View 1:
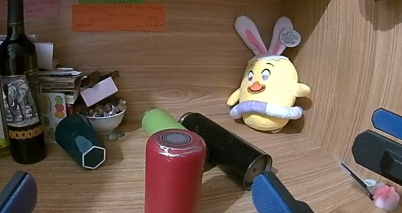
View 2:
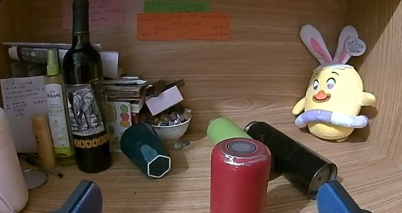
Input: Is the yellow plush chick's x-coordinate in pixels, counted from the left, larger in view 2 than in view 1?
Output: yes
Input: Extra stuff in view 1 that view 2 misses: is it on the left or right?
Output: right
